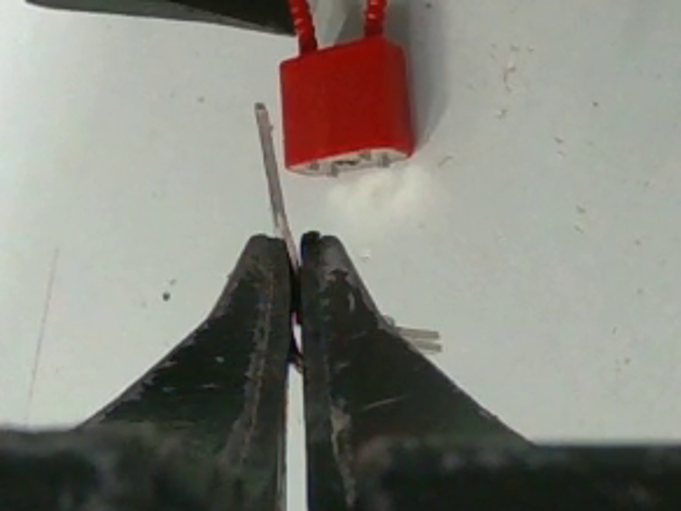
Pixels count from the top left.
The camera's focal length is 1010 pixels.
Operator: What's the actual width across the red lock @ (346, 82) in centimetres? Reply in plain English.
Robot: The red lock @ (346, 82) is approximately 3.4 centimetres in width.
Operator: If I'm looking through this camera, how far away is the red lock @ (346, 82) in centimetres? Reply in plain English.
Robot: The z-distance from the camera to the red lock @ (346, 82) is 26.5 centimetres.
